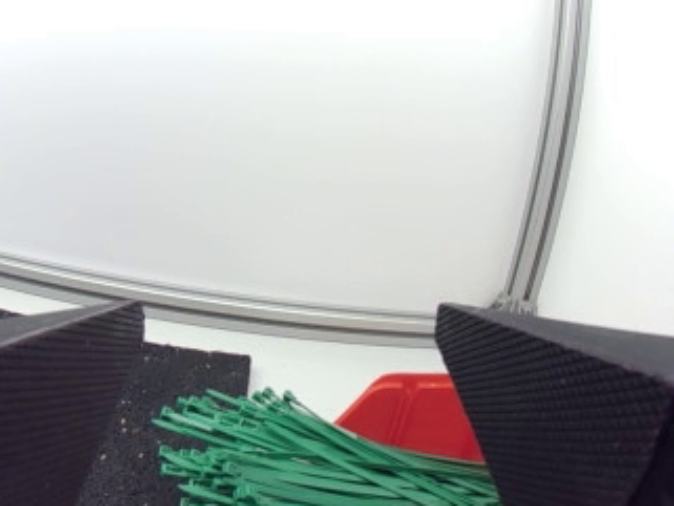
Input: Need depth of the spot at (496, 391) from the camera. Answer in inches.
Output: The camera sees the spot at (496, 391) at a depth of 3.3 inches.
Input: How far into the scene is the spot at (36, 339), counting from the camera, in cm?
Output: The z-distance from the camera to the spot at (36, 339) is 5.9 centimetres.
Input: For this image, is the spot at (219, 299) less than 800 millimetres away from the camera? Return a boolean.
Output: true
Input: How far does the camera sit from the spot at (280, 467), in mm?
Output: The distance from the camera to the spot at (280, 467) is 271 millimetres.
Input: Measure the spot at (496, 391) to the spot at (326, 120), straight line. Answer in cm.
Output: The spot at (496, 391) and the spot at (326, 120) are 53.8 centimetres apart.
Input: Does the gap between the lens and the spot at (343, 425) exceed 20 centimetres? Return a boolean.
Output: true
